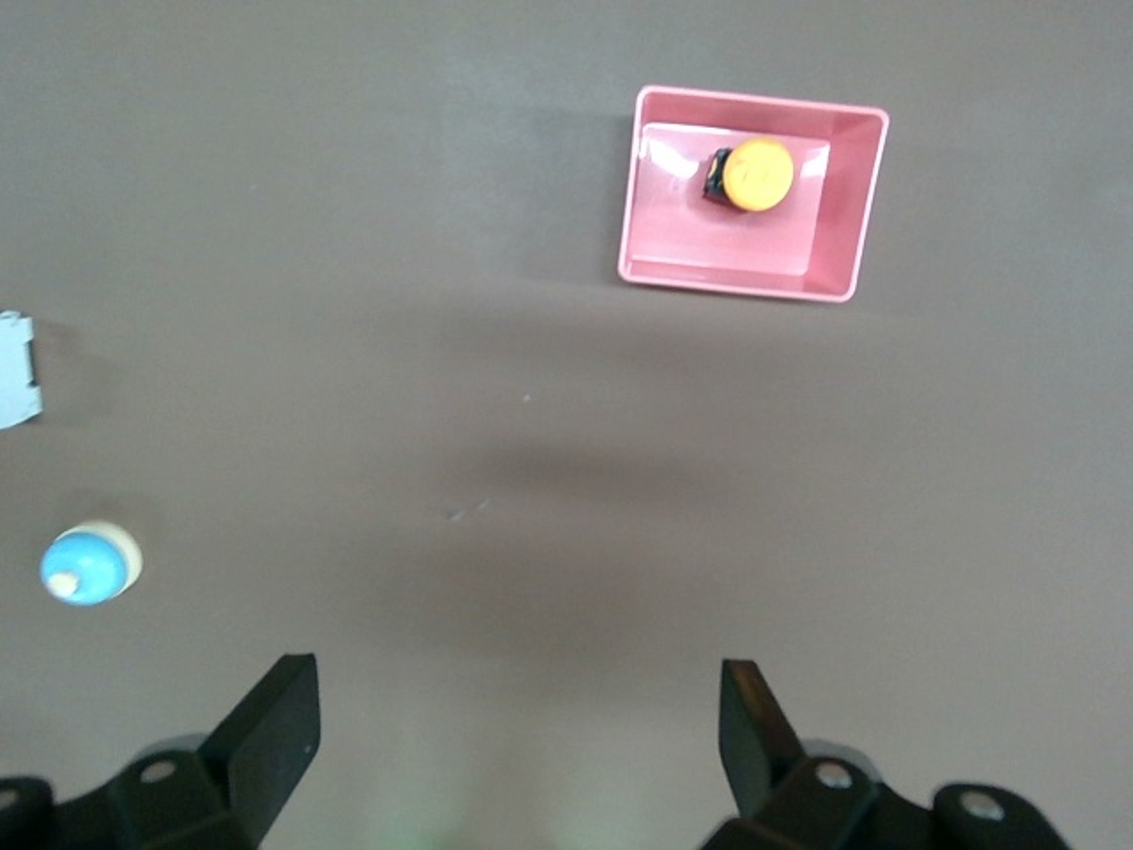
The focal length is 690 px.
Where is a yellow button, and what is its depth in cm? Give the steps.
Position in the image: (762, 167)
Edge pixels: (723, 174), (793, 174)
Size in the image = 793 - 723 = 70 px
Real size ≈ 4.0 cm
Distance from the camera = focal length · real size / size in the image = 690 · 4.0 / 70 = 39.4 cm
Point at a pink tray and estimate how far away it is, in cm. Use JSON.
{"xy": [797, 248], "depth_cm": 47.4}
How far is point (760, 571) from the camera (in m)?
0.548
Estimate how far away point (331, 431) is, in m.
0.517
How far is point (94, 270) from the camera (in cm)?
48.4
